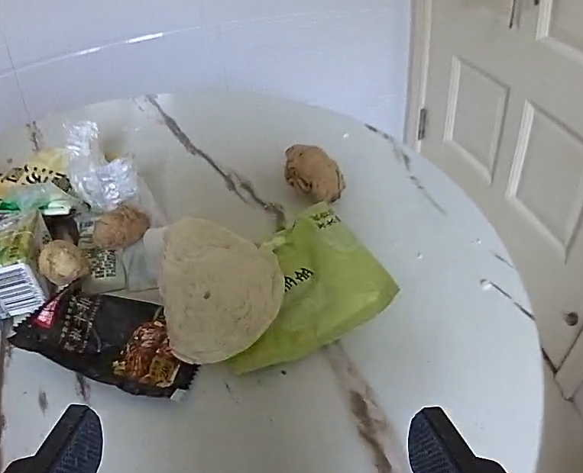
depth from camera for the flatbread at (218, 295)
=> 18.7 cm.
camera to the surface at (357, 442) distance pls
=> 16.8 cm.
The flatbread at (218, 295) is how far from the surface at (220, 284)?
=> 0.4 cm.
